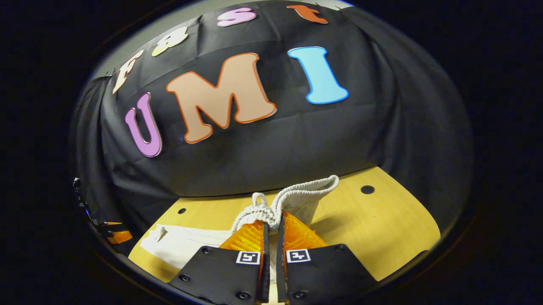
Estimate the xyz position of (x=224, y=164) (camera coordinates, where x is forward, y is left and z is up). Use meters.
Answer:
(0.414, 0.152, -0.033)

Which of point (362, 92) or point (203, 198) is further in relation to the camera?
point (203, 198)

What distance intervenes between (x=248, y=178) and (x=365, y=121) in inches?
17.04

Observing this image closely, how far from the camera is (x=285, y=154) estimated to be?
1.277 feet

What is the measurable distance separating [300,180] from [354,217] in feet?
0.71

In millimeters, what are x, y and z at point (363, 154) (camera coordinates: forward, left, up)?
(392, -314, 5)

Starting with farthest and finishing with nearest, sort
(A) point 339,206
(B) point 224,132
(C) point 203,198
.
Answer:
(C) point 203,198 → (B) point 224,132 → (A) point 339,206

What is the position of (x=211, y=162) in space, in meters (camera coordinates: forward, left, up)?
(0.412, 0.199, -0.022)

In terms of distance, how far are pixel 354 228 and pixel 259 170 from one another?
0.32 m

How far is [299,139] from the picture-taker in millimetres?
370

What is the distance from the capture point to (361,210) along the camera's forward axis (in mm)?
252

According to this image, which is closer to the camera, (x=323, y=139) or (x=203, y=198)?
(x=323, y=139)

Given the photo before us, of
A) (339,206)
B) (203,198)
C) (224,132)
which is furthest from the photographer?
(203,198)

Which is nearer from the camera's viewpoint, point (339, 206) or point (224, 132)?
point (339, 206)

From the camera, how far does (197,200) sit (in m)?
0.47

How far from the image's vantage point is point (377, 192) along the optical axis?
0.28 meters

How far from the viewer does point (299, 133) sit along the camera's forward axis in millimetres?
362

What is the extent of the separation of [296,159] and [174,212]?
1.729ft

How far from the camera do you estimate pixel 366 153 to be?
15.39 inches

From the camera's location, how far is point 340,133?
0.36 m

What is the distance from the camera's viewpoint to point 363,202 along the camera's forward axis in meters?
0.27

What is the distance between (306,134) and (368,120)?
225 millimetres

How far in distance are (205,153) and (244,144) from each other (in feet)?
0.46
